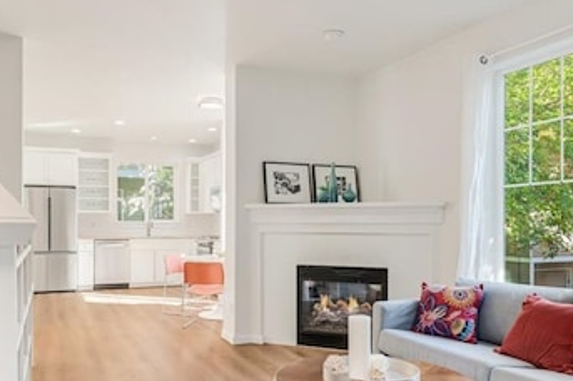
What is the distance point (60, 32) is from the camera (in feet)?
12.8

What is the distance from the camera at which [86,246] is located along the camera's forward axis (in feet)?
26.6

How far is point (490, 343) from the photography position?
321cm

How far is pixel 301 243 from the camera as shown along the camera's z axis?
4810 mm

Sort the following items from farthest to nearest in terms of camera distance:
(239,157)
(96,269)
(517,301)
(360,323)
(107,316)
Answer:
(96,269), (107,316), (239,157), (517,301), (360,323)

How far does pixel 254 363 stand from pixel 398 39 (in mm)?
2975

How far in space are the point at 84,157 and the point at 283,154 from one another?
4.88 metres

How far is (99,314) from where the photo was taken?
5879 millimetres

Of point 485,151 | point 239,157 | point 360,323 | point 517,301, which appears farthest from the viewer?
point 239,157

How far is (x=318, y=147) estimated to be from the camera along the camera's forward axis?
528 cm

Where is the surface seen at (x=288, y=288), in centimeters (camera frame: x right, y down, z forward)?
(0, 97, 480)

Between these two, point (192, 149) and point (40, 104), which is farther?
point (192, 149)

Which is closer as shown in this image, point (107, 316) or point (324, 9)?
point (324, 9)

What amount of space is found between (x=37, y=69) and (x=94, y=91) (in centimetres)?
90

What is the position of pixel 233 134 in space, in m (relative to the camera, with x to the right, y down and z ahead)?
(-0.54, -0.54, 4.91)

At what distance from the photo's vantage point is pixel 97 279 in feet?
26.7

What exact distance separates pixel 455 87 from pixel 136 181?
6.30 m

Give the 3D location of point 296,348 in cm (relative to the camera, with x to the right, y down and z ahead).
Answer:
(8, 150, 460)

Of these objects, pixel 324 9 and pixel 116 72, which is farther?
pixel 116 72

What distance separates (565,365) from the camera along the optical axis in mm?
2540

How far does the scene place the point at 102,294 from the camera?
7.56 metres

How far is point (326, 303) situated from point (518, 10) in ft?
9.21

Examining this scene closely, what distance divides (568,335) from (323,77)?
349 centimetres
